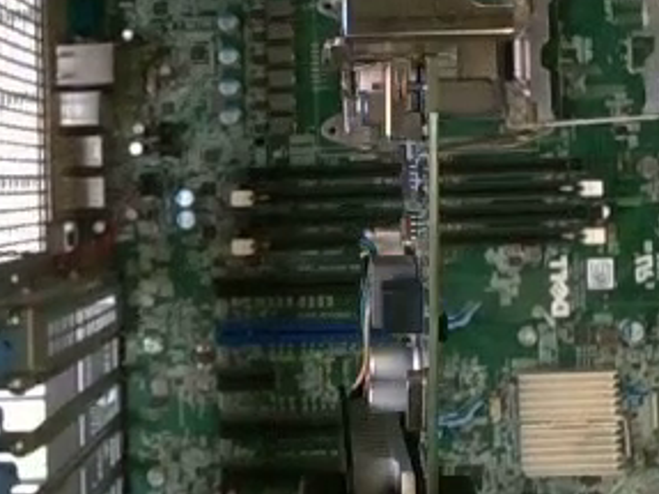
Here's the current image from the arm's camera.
### How far is the spot at [324, 205] from me, looking through this camera?
A) 0.24 m
B) 0.40 m
C) 1.07 m
D) 0.65 m
B

### Based on this photo, what's the distance between the spot at [49, 21] and the spot at [272, 120]?
A) 0.19 m
B) 0.10 m
B

### For this image, determine the depth of the spot at [49, 21].
A) 0.12 m
B) 0.21 m
C) 0.37 m
C

### What's the distance to the spot at [272, 120] from the camera position?
A) 0.19 m
B) 0.09 m
C) 0.40 m
C

